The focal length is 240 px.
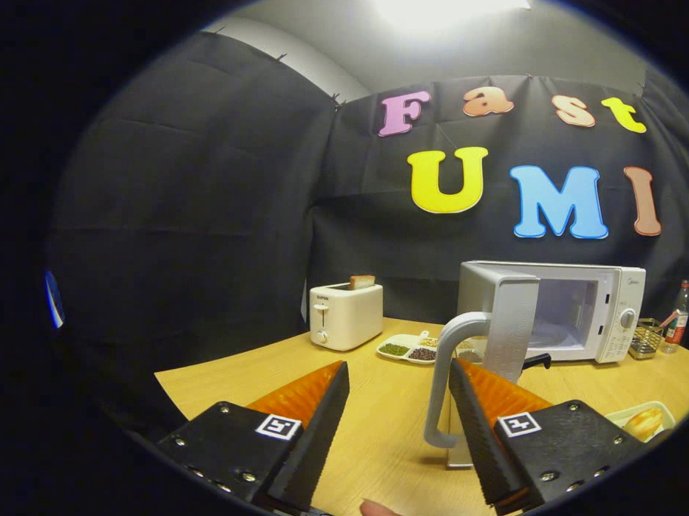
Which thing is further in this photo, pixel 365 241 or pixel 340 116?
pixel 340 116

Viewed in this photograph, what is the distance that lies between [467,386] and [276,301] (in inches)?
36.53

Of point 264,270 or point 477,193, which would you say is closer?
point 477,193

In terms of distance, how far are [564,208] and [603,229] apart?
168 millimetres

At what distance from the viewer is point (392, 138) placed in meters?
0.932

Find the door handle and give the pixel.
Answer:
(438, 380)

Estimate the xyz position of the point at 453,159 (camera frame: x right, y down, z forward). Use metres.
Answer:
(0.386, -0.439, 0.773)

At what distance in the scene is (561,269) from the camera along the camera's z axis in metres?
0.315

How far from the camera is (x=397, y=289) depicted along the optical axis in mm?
872

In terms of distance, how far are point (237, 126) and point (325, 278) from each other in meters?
0.822

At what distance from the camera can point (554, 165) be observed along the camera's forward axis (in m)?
0.533

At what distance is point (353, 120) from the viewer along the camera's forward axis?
1.065 m

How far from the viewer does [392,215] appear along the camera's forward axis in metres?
0.898

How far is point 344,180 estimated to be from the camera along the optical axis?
40.47 inches

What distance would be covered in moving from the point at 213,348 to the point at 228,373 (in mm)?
384

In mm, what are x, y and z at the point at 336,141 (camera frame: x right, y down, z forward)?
(-72, -668, 1088)

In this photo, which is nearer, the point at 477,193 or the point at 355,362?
the point at 355,362

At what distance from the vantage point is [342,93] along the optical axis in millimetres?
1182
